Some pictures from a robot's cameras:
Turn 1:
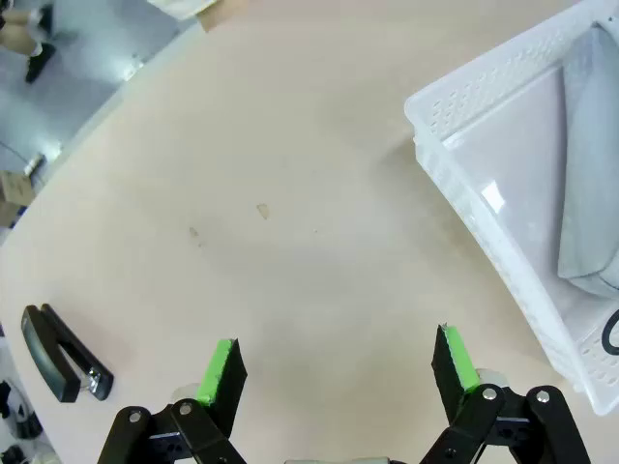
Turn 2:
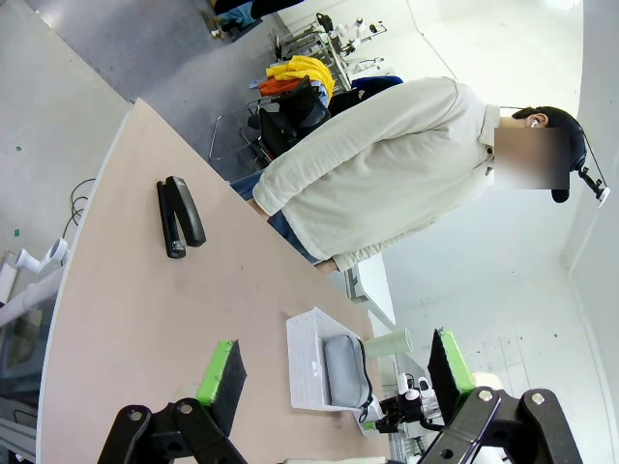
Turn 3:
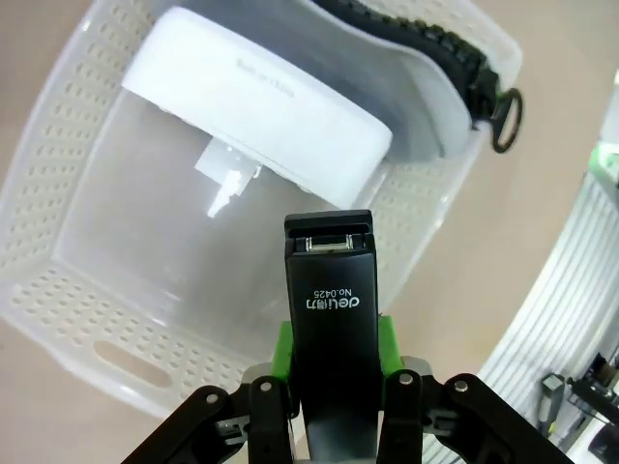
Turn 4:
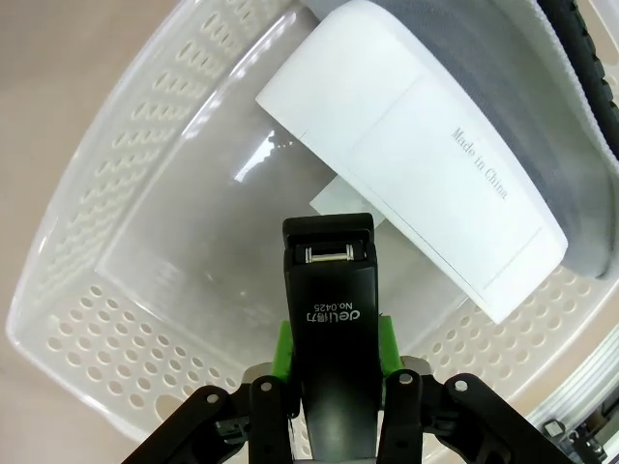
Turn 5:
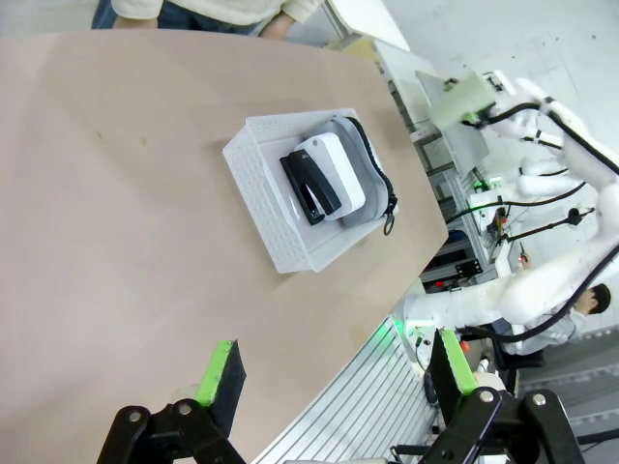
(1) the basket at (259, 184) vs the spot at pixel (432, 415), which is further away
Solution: The spot at pixel (432, 415), I'd say.
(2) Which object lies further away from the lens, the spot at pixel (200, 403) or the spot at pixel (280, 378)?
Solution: Probably the spot at pixel (280, 378).
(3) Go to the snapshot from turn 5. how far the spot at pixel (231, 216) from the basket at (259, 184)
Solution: They're about 0.056 m apart.
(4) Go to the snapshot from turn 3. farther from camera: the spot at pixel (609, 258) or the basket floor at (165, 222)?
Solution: The spot at pixel (609, 258) is deeper.
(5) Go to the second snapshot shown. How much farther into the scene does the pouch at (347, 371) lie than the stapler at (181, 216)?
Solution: Depth difference is 0.297 m.
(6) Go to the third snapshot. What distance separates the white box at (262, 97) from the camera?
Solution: Depth: 0.149 m.
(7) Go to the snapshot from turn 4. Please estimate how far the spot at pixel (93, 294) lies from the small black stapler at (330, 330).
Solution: Estimated: 0.139 m.
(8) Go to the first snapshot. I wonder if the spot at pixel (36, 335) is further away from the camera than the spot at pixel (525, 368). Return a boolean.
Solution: True
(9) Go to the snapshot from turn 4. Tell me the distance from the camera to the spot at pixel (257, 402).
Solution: I'd estimate 0.091 m.
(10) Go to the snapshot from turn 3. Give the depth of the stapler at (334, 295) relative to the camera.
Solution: Estimated at 0.105 m.
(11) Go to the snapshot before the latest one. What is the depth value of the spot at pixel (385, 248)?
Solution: The depth is 0.191 m.
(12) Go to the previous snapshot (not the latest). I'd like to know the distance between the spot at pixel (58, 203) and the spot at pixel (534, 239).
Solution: I'd say 0.171 m.
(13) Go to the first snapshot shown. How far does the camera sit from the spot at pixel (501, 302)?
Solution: 0.220 m from the camera.
